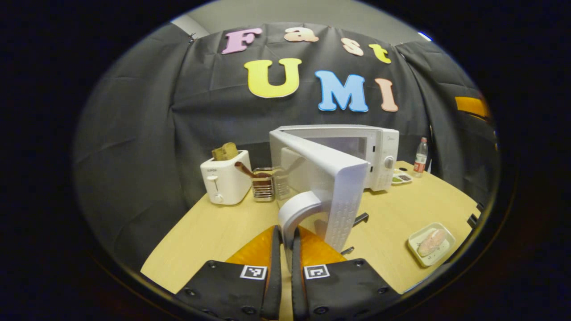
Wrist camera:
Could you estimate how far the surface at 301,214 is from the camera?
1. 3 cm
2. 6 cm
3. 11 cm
3.
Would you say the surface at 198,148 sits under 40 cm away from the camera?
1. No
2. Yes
1.
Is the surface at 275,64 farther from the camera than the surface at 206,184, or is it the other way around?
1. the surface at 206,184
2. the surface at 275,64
2.
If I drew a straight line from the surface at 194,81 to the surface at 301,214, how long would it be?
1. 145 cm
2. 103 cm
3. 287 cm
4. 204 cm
2.
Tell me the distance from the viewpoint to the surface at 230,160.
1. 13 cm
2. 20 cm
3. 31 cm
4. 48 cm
4.
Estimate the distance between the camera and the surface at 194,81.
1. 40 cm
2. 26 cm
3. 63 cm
3.
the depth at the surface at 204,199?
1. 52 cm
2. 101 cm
1.
